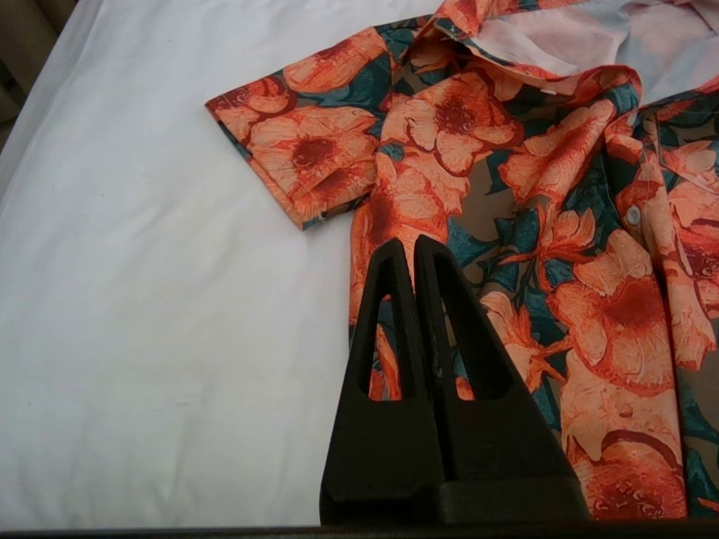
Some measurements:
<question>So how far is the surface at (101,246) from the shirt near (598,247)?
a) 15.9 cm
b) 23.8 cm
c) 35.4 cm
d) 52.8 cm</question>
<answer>c) 35.4 cm</answer>
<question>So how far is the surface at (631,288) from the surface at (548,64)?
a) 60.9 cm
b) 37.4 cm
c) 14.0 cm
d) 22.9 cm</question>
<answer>d) 22.9 cm</answer>
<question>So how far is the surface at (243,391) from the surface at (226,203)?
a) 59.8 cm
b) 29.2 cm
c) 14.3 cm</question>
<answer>c) 14.3 cm</answer>
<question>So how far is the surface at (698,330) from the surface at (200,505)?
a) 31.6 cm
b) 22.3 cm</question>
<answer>a) 31.6 cm</answer>
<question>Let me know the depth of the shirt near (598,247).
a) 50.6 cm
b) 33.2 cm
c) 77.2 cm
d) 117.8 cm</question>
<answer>b) 33.2 cm</answer>
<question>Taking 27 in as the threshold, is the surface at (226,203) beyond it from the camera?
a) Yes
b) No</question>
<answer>b) No</answer>
